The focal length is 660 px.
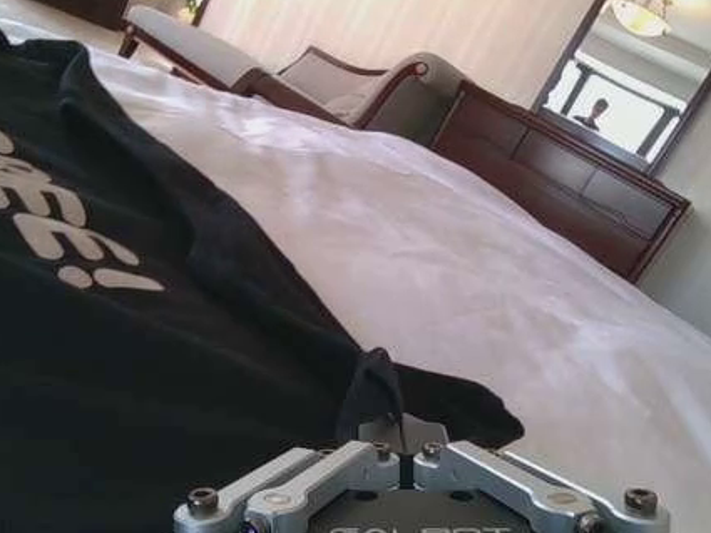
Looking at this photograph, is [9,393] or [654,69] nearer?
[9,393]

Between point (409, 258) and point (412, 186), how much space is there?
372mm

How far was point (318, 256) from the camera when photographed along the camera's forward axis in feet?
1.648

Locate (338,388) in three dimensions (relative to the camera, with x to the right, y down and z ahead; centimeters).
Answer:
(-0.8, 6.1, 32.6)

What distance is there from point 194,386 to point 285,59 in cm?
414.8

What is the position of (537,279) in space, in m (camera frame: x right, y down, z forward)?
(0.234, 0.017, 0.840)

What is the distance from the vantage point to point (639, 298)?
124.9cm

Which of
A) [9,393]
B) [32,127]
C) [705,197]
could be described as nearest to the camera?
[9,393]

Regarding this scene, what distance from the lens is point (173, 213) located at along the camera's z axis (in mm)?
401

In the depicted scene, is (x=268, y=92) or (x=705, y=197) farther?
(x=705, y=197)

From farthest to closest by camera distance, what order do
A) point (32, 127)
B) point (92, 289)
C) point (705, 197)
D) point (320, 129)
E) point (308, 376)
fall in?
1. point (705, 197)
2. point (320, 129)
3. point (32, 127)
4. point (308, 376)
5. point (92, 289)

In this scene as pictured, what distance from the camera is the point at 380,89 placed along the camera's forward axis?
9.965 feet

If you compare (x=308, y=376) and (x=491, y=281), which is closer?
(x=308, y=376)

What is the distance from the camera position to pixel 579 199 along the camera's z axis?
113.05 inches

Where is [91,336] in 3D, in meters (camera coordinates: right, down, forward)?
(-0.100, 0.027, 0.247)

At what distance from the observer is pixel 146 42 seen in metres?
3.694

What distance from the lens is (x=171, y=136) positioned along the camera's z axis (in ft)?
1.831

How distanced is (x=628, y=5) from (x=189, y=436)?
3.497m

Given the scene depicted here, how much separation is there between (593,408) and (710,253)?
2.975 meters

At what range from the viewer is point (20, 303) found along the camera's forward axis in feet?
0.784

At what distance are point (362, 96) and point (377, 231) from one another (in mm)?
2809

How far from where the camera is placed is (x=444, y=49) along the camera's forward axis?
366.1 cm

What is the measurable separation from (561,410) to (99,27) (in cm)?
494.6
